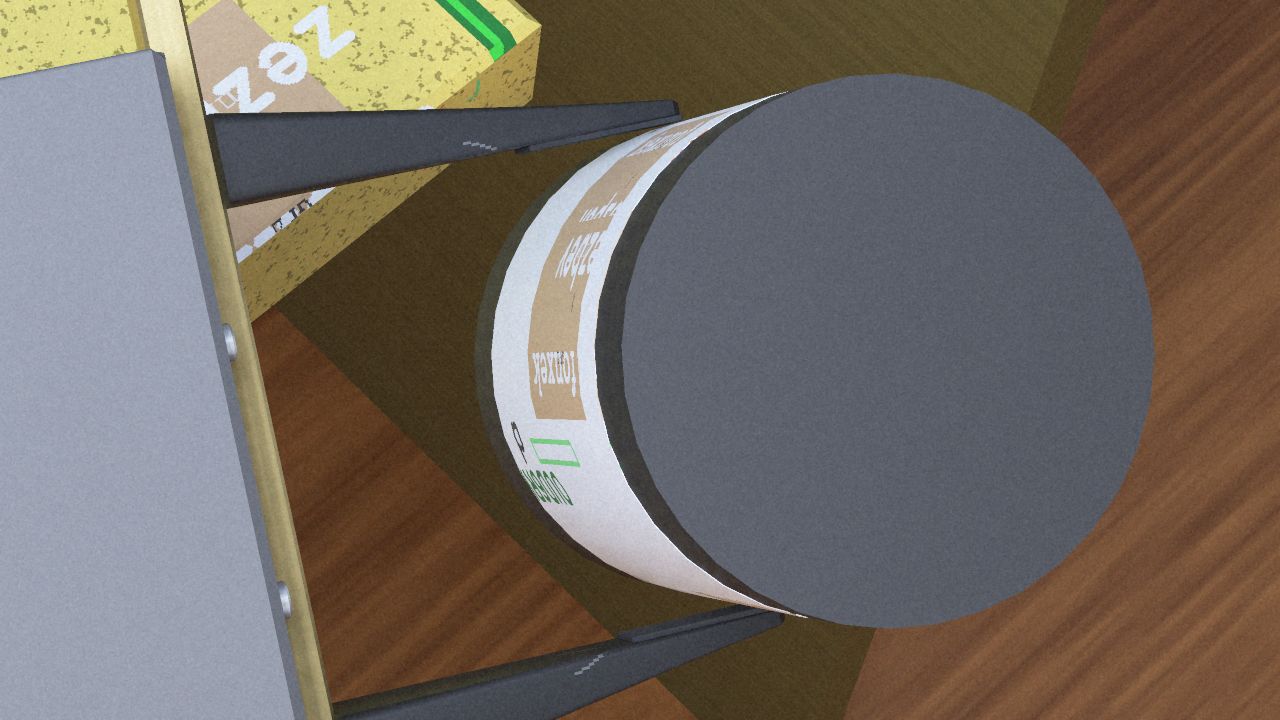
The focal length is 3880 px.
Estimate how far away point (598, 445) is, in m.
0.481
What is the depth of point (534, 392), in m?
0.512
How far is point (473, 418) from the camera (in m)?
1.378
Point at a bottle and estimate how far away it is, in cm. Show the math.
Location: (822, 353)
Opposite edges: (748, 102), (887, 628)
Size in pixels = sqrt((887 - 748)**2 + (628 - 102)**2) = 544 px
Actual size ~ 6.6 cm
Distance = focal length * actual size / size in pixels = 3880 * 6.6 / 544 = 47.1 cm
